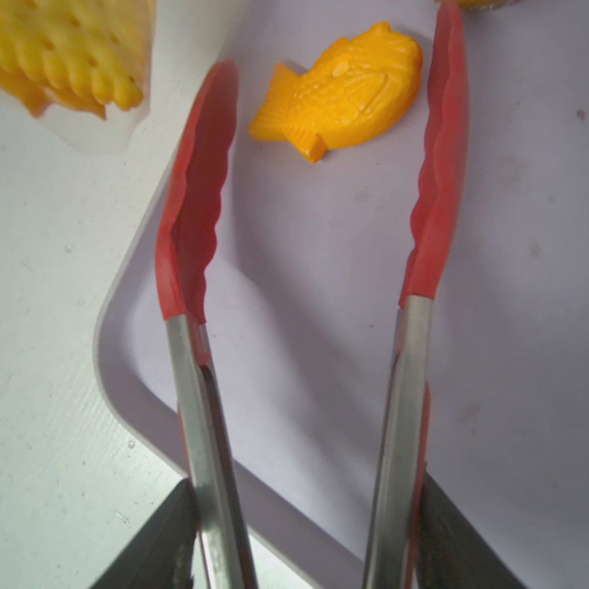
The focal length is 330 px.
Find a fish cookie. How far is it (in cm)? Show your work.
Position in the image: (341, 97)
Edges: (320, 56), (357, 144)
Span in the image = √((357 − 320)² + (144 − 56)²) = 95 px
Physical span ≈ 3.4 cm
Distance from the camera = focal length × physical span / span in the image = 330 × 3.4 / 95 = 11.8 cm
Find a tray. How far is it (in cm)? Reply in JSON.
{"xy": [551, 307], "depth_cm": 11.4}
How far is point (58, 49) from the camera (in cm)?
8.1
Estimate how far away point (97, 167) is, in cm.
16.4
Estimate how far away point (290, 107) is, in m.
0.127
